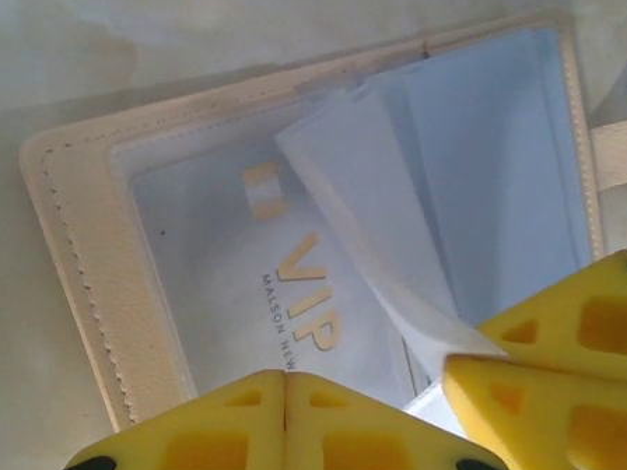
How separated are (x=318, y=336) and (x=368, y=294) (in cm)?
1.6

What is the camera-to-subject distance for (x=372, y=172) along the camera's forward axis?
0.446 feet

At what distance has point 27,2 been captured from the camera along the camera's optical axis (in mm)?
92

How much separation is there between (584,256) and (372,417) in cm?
14.3

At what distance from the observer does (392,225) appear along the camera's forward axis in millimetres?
139

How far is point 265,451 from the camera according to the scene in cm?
6.7

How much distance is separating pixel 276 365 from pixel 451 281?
0.183 ft

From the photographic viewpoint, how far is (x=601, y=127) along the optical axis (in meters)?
0.20

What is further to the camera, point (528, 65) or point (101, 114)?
point (528, 65)

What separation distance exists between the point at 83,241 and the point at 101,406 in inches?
1.26

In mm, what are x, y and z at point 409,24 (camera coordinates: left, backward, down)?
(-25, -142, -55)

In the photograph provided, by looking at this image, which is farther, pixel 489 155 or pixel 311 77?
pixel 489 155

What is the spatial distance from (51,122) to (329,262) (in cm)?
6.8

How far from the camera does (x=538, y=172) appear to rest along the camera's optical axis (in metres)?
0.17

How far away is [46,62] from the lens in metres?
0.09

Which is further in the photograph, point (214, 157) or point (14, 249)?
point (214, 157)

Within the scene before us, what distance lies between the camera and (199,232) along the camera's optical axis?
0.11 meters

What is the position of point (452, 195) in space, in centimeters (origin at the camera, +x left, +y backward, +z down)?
(-3.8, -15.3, -1.1)

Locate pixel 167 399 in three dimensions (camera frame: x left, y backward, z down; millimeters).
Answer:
(30, -112, 33)

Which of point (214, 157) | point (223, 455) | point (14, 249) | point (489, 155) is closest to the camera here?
point (223, 455)

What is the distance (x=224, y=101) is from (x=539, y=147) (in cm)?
10.7

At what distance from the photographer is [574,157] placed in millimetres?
186

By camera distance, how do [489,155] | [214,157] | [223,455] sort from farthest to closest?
1. [489,155]
2. [214,157]
3. [223,455]
